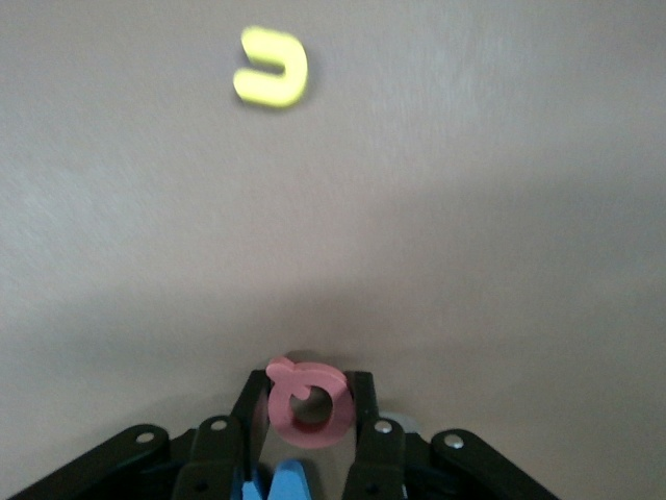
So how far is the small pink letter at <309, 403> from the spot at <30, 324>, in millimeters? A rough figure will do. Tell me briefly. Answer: Close to 115 millimetres.
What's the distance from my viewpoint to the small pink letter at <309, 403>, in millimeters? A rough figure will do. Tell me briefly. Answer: Approximately 161 millimetres.
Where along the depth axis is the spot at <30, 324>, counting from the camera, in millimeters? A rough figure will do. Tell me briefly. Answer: 158 millimetres, roughly.
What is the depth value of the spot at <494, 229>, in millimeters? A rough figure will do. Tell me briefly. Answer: Maybe 155 millimetres.
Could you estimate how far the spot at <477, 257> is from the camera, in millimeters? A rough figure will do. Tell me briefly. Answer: About 156 millimetres from the camera.
